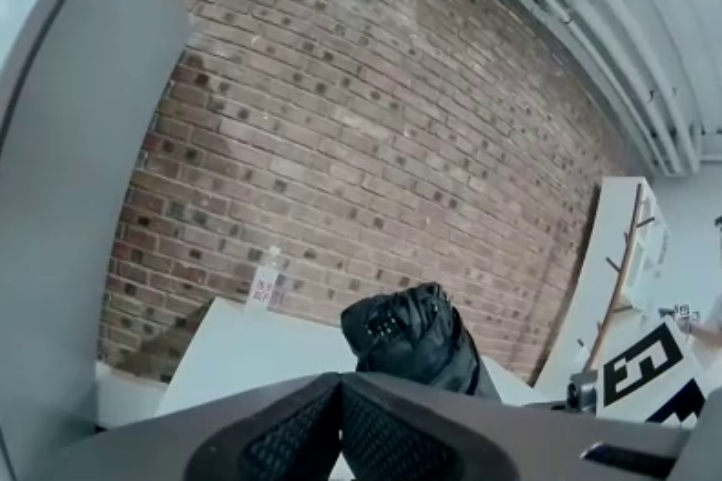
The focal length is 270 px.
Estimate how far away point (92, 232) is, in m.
0.533
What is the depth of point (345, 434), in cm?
9.6
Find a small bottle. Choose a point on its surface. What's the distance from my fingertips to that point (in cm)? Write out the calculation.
Where the fingertips would meet: pixel (353, 364), depth ≈ 11.0 cm
Small bottle: pixel (268, 270), depth ≈ 75.9 cm
Forward = object depth - fingertip depth = 75.9 - 11.0 = 64.9 cm
Right of the fingertips ≈ -19.2 cm
Down from the fingertips ≈ 3.7 cm
Straight-line distance = √(forward² + right² + down²) = √(64.9² + (-19.2)² + 3.7²) = 67.8 cm
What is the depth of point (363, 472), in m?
0.085
